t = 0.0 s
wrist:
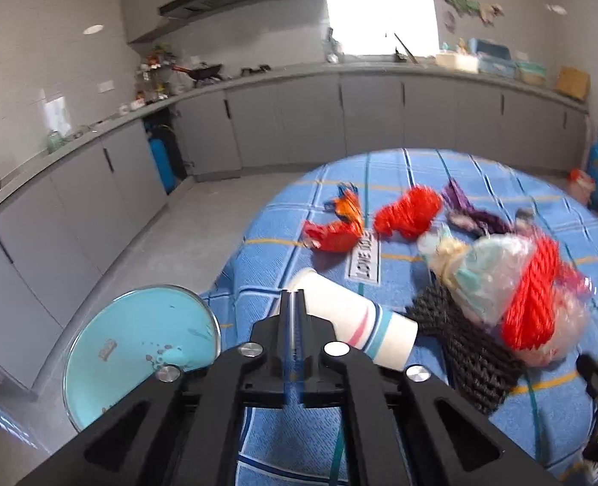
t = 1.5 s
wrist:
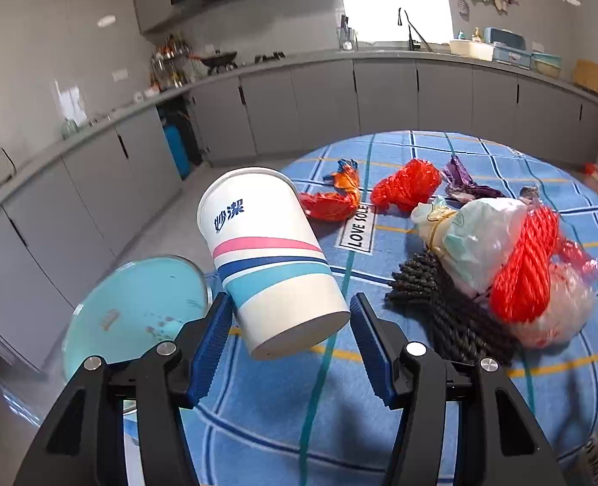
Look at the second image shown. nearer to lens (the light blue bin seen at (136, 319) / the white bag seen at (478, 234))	the white bag
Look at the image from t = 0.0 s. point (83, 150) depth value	0.95 metres
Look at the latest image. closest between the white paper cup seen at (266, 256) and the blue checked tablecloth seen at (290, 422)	the white paper cup
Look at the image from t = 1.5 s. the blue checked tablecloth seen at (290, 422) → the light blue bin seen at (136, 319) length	0.32 metres
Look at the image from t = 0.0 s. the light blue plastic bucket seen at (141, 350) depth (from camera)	0.33 metres
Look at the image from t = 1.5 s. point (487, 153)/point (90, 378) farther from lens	point (487, 153)
